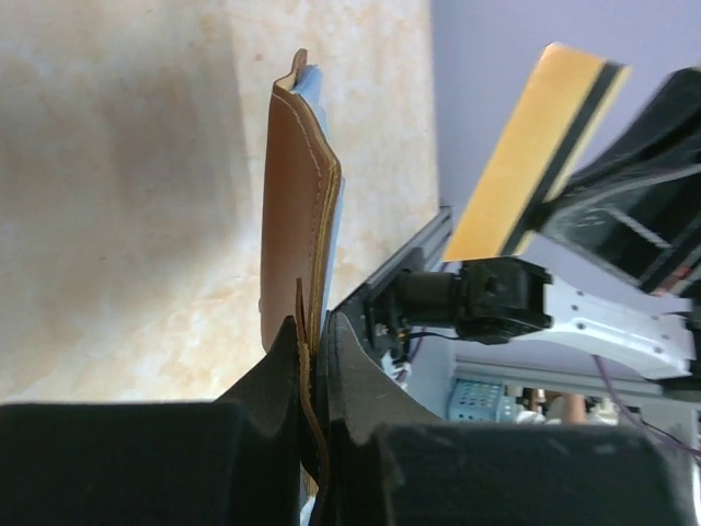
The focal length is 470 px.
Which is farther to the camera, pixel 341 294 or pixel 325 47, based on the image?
pixel 341 294

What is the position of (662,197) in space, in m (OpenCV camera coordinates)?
(0.150, -0.031, 0.236)

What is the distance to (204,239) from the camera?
250 millimetres

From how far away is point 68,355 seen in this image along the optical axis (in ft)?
0.583

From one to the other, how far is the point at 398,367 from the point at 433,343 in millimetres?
193

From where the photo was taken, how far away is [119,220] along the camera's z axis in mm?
199

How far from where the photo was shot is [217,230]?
0.854ft

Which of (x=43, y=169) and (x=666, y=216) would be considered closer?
(x=43, y=169)

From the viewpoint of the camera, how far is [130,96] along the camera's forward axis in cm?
20.1

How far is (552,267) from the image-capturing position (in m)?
0.776

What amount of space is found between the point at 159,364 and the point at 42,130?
0.379 feet

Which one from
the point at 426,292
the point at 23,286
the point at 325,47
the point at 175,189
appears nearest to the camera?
the point at 23,286

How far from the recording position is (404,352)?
56.9cm

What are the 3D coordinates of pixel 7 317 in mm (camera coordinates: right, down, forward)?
(-120, 19, 156)

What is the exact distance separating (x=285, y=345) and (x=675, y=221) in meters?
0.215

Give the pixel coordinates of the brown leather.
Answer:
[296, 208]

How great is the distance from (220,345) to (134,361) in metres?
0.063

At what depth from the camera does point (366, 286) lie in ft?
1.559
